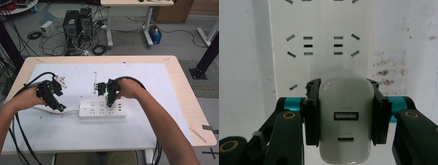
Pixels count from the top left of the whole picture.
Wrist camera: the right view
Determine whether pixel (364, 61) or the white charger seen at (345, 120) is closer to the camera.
The white charger seen at (345, 120).
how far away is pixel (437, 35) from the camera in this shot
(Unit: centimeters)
15 centimeters.
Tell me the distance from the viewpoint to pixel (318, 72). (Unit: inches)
5 inches.
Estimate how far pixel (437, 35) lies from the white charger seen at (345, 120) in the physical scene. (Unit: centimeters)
14 centimeters.
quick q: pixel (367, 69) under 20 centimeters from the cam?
Yes.
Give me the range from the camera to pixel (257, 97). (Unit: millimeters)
161 millimeters.
